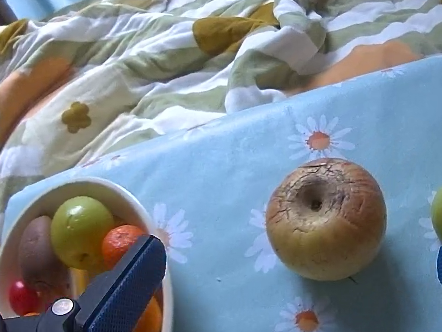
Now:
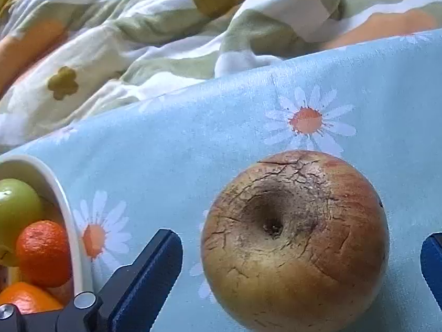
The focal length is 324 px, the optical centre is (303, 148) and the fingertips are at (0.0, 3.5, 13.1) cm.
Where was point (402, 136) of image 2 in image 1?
[388, 146]
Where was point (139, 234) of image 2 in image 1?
[200, 232]
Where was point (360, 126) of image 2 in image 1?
[358, 142]
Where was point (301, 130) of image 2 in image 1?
[316, 147]
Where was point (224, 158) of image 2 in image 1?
[262, 171]
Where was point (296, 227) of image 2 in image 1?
[332, 199]
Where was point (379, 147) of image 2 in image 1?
[373, 155]
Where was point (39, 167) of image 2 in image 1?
[108, 185]
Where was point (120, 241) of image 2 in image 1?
[184, 239]
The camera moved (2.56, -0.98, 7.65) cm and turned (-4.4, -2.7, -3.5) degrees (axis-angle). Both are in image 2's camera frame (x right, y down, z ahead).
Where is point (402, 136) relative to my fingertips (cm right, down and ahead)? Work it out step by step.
Same point in image 1: (388, 146)
Lens distortion: small
With the camera's turn undone = (388, 146) rotated by (4.4, 2.7, 3.5) degrees = (406, 127)
Disparity in y = 127 − 136 = -9 px, too small to triangulate
Estimated depth ≈ 19.2 cm
Right of the camera = (x − centre x) × depth / focal length = (402 − 303) × 19.2 / 324 = 5.9 cm
Down from the camera = (y − centre y) × depth / focal length = (136 − 148) × 19.2 / 324 = -0.7 cm
Offset = (right, down, depth) − fingertips = (5.9, -0.7, 19.2) − (0.0, 3.5, 13.1) = (5.9, -4.2, 6.1) cm
Between the fingers? no
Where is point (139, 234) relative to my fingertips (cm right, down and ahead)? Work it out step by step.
Same point in image 1: (200, 232)
Lens distortion: too large to triangulate
Estimated depth ≈ 17.4 cm
Right of the camera ≈ -10.0 cm
Down from the camera ≈ 5.3 cm
Offset = (right, down, depth) − fingertips = (-10.0, 5.3, 17.4) − (0.0, 3.5, 13.1) = (-10.0, 1.8, 4.3) cm
Between the fingers? no
